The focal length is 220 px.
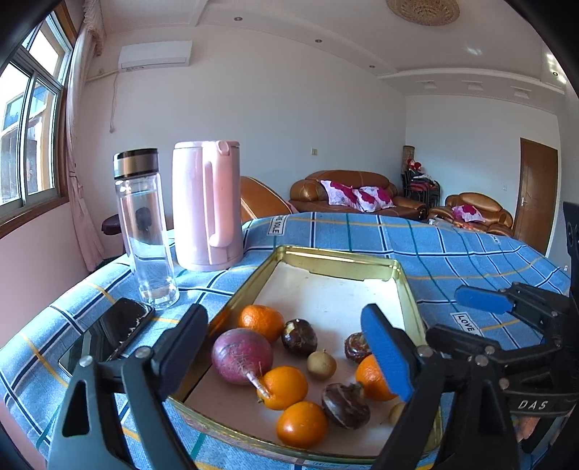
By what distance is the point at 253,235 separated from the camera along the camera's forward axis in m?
0.484

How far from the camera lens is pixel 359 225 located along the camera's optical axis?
0.470 meters

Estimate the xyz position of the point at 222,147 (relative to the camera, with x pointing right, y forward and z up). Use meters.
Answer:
(-0.083, 0.272, 0.137)

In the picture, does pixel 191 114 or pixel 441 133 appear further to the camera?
pixel 441 133

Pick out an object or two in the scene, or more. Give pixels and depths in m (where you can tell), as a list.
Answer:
- glass bottle (144, 227)
- pink kettle (206, 206): 0.323 m
- gold metal tray (405, 285): 0.255 m
- purple passion fruit (241, 355): 0.151 m
- black phone (108, 332): 0.197 m

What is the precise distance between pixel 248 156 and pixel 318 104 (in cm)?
131.1

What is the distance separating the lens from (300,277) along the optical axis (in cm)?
34.4

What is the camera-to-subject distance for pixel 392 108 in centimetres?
333.8

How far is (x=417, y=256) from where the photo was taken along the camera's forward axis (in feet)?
1.341

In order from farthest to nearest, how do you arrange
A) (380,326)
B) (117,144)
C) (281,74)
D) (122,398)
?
(281,74) → (117,144) → (122,398) → (380,326)

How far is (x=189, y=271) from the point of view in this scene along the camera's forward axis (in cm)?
37.2

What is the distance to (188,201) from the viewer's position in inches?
13.16

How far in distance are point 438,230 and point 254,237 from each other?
0.436 m

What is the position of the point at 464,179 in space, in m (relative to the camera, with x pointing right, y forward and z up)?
(3.335, 2.912, 1.258)

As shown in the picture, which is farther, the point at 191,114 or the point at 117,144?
the point at 191,114

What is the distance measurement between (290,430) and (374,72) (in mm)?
4490

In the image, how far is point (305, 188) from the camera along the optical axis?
2.609 meters

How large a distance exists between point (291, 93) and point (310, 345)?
9.835ft
